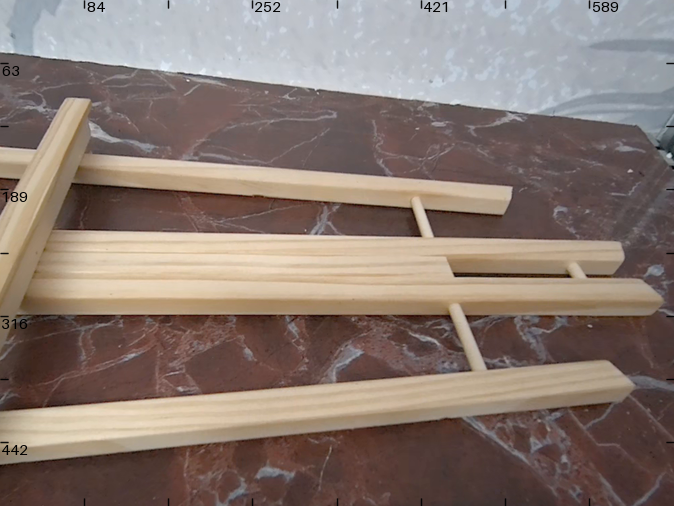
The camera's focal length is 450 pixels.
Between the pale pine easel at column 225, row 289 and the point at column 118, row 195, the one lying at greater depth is the point at column 118, row 195.
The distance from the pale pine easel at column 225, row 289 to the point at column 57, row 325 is 79 mm.
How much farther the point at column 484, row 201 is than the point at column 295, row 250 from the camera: 62 mm.
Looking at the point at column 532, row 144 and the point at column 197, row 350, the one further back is the point at column 532, row 144.
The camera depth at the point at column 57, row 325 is 199 mm.
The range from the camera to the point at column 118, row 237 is 223 mm.
